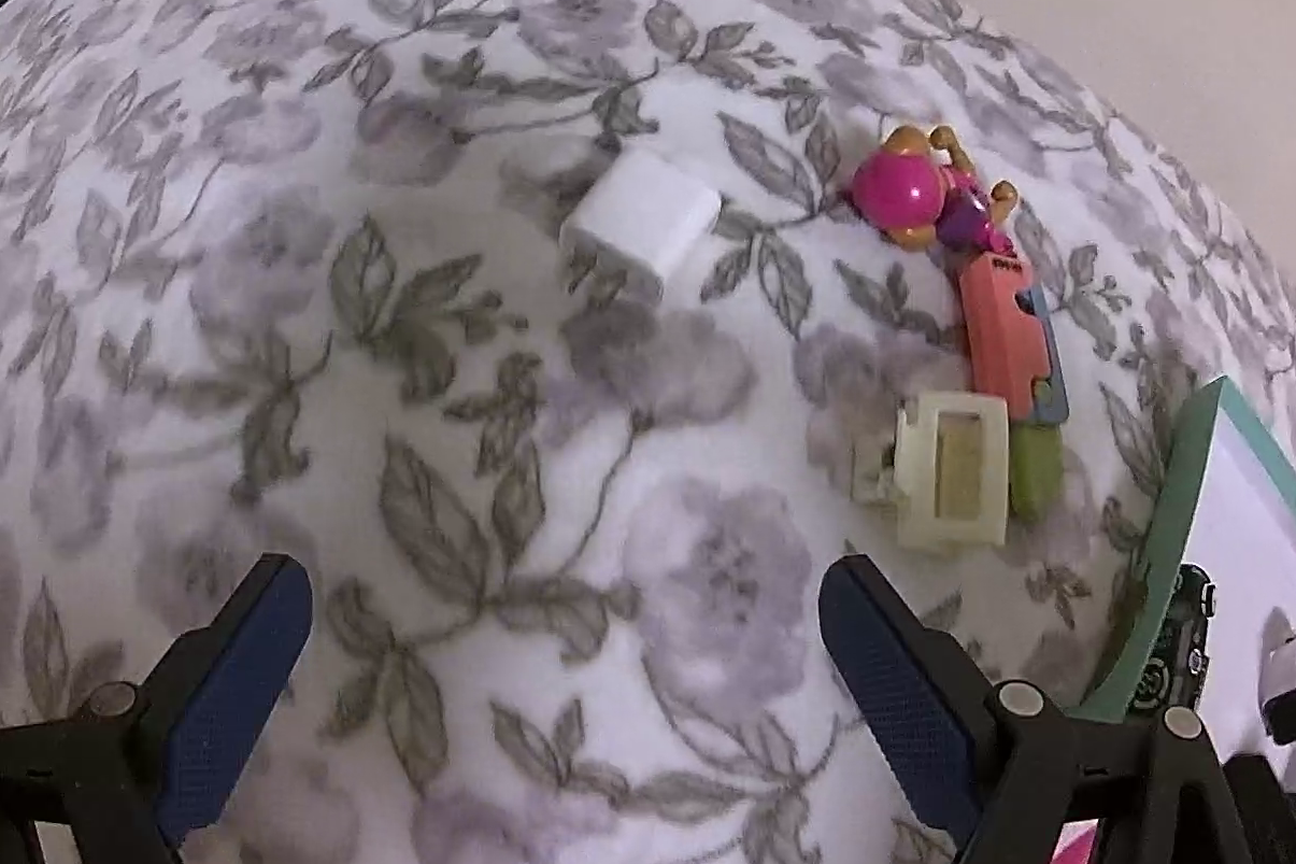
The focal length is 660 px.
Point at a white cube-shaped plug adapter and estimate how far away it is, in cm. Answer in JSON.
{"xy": [644, 214], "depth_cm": 21.9}
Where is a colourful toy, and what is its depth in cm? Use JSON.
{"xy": [919, 200], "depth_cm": 22.4}
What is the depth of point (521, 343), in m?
0.228
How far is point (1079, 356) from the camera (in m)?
0.226
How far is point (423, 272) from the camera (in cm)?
23.9
